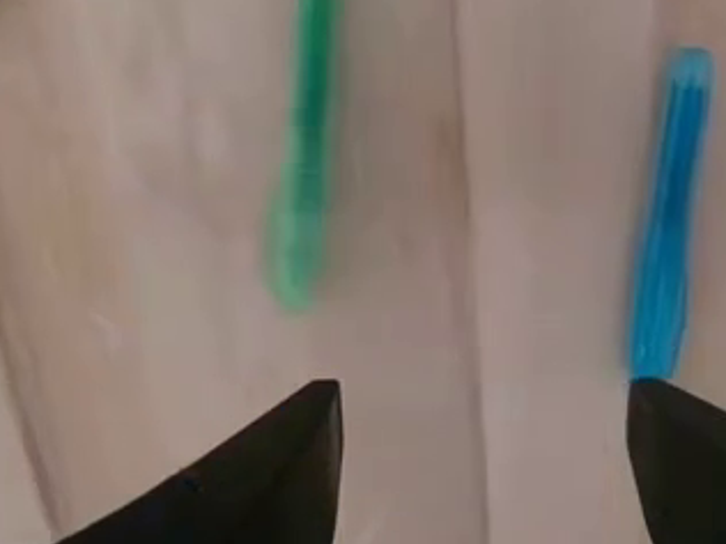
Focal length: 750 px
The distance between the lens and the surface at <166, 455> is 0.22m.
From the lens, the surface at <226, 414> is about 0.22m away.
Looking through the camera, the surface at <515, 448> is about 0.21m away.
Judging by eye, the surface at <224, 244> is 0.20m from the camera.
Taking depth into account, the surface at <483, 242> and the surface at <701, 44> are 0.07m apart.
Measured from the camera, the surface at <701, 44> is 0.17m away.
Judging by eye, the surface at <662, 292> is 0.18m from the camera.
